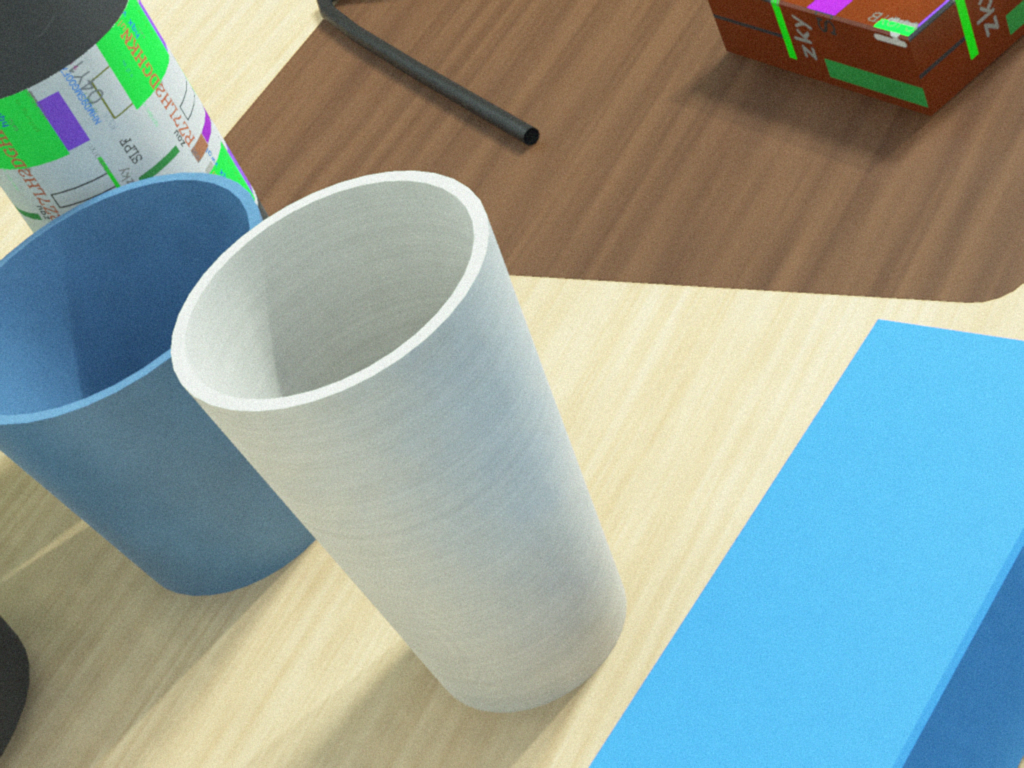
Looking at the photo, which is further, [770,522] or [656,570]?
[656,570]

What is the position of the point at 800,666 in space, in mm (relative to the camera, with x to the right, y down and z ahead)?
(53, 52, 343)

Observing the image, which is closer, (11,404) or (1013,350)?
(1013,350)

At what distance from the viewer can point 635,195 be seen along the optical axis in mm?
545

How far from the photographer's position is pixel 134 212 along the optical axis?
49.6 centimetres

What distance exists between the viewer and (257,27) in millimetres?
721

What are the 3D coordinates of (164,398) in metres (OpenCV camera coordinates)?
(-0.081, 0.003, 0.432)

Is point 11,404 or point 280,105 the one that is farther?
point 280,105

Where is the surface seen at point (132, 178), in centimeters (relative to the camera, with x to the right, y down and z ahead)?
(-10.3, -5.6, 50.1)

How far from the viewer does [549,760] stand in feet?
1.332

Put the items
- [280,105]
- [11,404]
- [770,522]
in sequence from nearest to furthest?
[770,522], [11,404], [280,105]

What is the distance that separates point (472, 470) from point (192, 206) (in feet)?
0.518

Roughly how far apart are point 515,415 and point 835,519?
0.067 metres

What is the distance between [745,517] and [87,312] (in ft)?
0.625

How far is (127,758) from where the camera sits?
0.457 metres

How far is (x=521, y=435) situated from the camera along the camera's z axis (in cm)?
37.4

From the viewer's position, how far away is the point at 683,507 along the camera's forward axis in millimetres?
446

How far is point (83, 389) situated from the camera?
1.660 feet

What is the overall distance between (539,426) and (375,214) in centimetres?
5.9

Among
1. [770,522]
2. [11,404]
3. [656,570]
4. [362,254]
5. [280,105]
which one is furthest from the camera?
[280,105]

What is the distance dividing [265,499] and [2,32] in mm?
135

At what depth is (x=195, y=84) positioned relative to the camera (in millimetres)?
706

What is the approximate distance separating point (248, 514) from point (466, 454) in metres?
0.121
